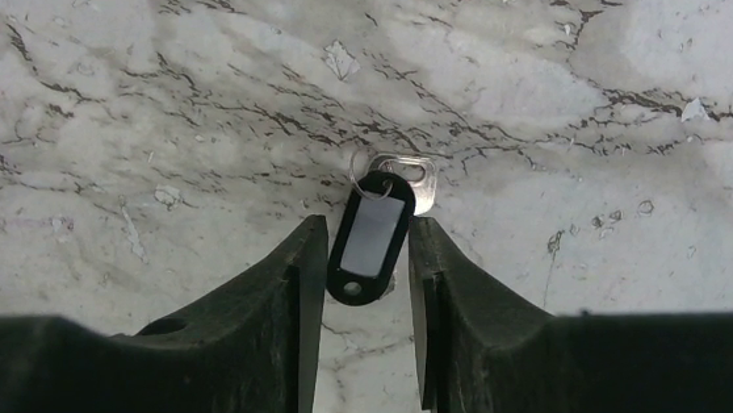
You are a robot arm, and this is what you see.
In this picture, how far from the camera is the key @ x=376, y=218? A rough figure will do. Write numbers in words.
Seven inches

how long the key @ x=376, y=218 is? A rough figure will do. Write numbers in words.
Two inches

